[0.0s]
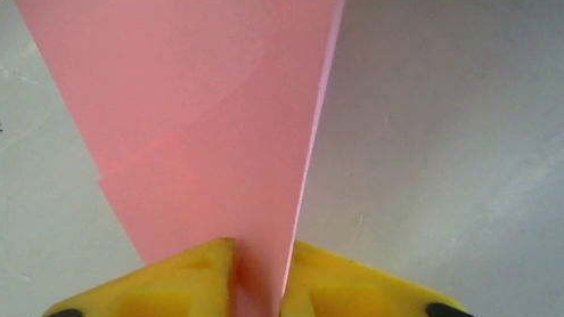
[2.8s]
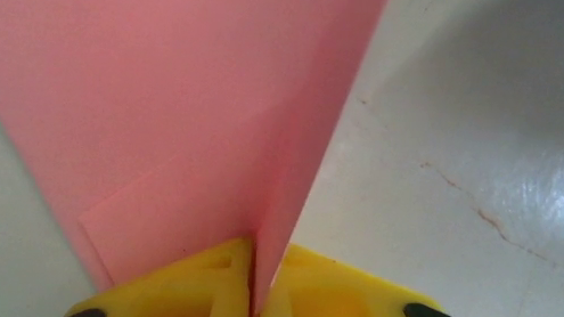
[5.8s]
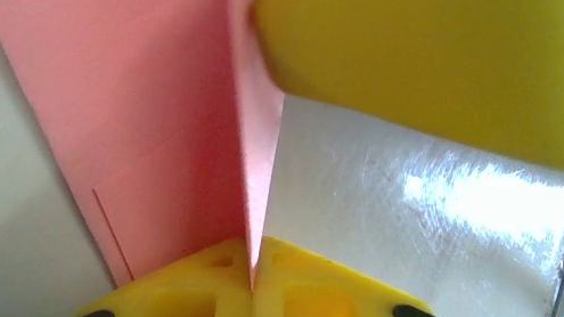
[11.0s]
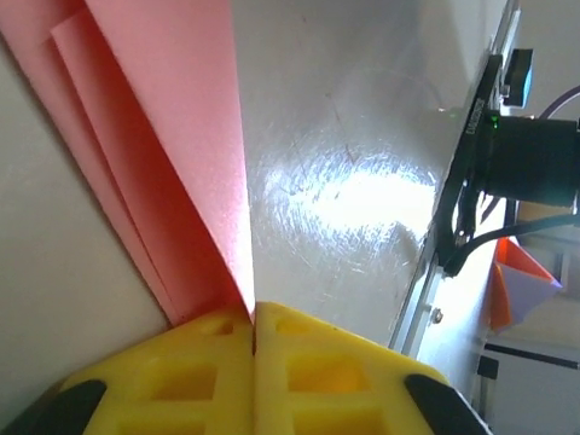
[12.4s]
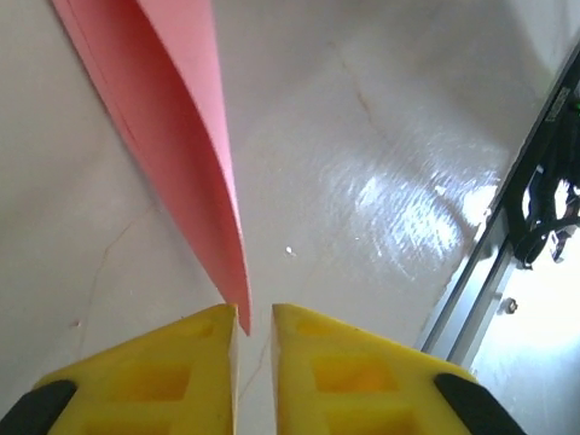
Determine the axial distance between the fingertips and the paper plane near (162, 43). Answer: 3.6 cm.
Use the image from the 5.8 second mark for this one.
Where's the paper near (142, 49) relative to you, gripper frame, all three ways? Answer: Left: 2.0 cm / up: 4.4 cm / forward: 0.8 cm.
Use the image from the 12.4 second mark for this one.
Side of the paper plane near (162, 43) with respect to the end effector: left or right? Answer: Left.
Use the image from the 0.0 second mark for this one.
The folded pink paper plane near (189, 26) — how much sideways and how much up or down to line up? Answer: Left: 1.6 cm / up: 3.9 cm.
